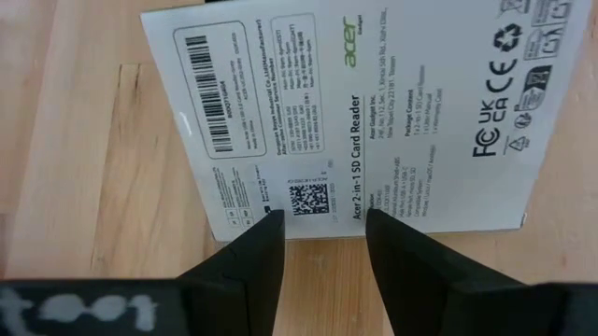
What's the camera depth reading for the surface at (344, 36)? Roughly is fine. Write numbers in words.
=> Eight centimetres
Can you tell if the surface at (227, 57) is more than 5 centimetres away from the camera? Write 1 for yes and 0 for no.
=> 1
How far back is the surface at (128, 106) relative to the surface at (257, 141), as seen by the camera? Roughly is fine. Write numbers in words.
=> Five centimetres
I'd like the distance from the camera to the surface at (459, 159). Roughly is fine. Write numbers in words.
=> Ten centimetres
